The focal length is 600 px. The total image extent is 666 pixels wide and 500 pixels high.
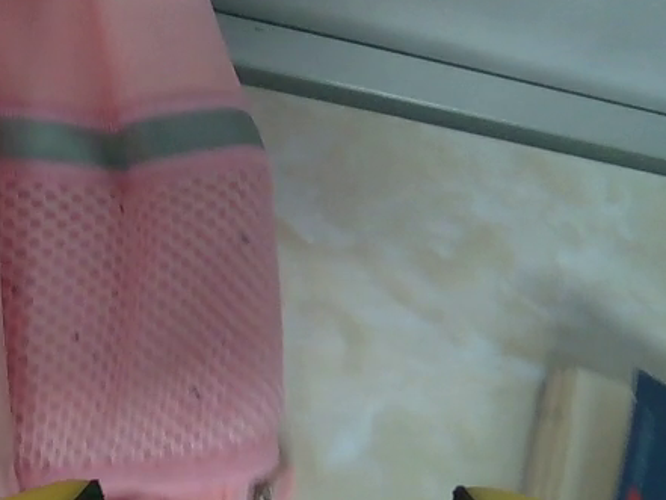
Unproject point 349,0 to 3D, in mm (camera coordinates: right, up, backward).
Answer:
(6, 94, -233)

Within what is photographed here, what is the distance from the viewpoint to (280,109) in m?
0.217

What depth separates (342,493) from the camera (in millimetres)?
186

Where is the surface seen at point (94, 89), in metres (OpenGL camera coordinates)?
(-0.054, 0.036, -0.132)

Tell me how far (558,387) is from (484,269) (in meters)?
0.047

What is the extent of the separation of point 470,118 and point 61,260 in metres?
0.169

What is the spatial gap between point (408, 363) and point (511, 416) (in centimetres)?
4.0

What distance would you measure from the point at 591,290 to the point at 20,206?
0.195 metres

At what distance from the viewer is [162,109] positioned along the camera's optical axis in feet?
0.432

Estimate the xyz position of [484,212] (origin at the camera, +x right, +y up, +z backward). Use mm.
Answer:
(55, 13, -225)

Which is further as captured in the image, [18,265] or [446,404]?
[446,404]

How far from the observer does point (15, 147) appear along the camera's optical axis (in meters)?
0.121

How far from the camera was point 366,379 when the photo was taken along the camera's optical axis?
0.649 feet

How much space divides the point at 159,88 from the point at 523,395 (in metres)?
0.156

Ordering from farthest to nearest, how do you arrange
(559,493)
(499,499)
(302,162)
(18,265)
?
(302,162), (559,493), (18,265), (499,499)

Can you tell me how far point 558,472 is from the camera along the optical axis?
0.188m

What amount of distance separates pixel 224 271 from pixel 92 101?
0.158 ft

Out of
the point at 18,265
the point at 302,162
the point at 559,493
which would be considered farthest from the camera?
the point at 302,162

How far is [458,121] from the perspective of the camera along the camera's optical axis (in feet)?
0.781

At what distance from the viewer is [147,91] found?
0.431ft

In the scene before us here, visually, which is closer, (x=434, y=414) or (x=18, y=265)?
(x=18, y=265)

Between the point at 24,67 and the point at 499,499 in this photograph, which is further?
the point at 24,67

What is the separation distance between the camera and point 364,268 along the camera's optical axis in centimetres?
20.8
